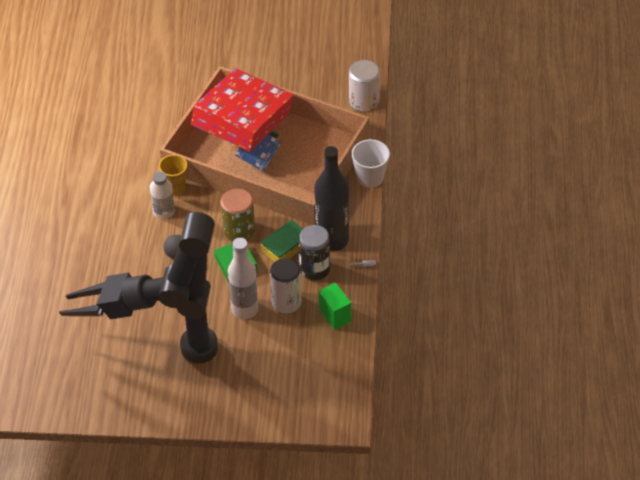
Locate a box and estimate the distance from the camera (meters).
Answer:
(334,306), 4.031 meters

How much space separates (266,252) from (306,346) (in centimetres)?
27.0

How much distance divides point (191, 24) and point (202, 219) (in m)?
1.091

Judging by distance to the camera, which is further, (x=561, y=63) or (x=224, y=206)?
(x=561, y=63)

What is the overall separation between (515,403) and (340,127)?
38.07 inches

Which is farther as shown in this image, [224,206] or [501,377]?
[501,377]

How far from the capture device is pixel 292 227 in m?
4.219

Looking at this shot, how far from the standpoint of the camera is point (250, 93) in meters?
4.356

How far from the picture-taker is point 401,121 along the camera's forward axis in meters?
5.551

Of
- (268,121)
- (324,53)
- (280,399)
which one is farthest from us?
(324,53)

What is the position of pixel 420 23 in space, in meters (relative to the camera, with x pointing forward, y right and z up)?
(5.813, 0.316, 0.680)

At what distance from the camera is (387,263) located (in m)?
5.211

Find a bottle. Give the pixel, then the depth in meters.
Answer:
(332, 201), 4.079 meters

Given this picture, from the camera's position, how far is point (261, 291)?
4.148 meters

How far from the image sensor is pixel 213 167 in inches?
168.59

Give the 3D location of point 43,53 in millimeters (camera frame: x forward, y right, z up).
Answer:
(4628, -692, 467)

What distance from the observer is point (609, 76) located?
5.657 meters

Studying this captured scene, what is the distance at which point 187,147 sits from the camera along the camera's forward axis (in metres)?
4.419

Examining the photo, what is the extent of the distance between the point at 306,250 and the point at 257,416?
396 mm
